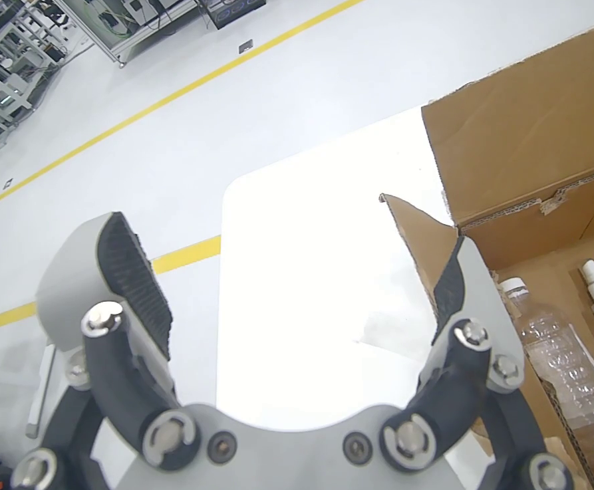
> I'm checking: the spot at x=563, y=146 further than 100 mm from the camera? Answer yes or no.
yes
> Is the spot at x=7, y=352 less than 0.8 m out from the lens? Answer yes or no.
no
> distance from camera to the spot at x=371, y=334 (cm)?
44.7 cm
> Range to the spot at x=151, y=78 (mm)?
2603 mm
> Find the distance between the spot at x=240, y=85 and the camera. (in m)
1.981 m
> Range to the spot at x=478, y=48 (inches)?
53.6 in
